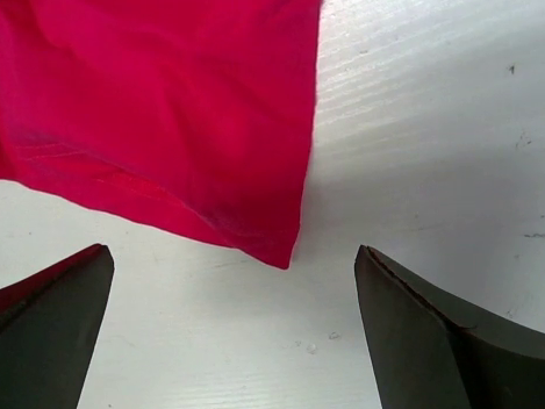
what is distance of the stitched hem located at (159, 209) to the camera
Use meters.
0.218 m
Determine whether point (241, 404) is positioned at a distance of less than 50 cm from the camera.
Yes
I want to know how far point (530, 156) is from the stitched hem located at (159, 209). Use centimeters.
15.7 cm
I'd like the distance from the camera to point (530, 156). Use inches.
6.6 in
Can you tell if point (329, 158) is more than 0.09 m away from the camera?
Yes
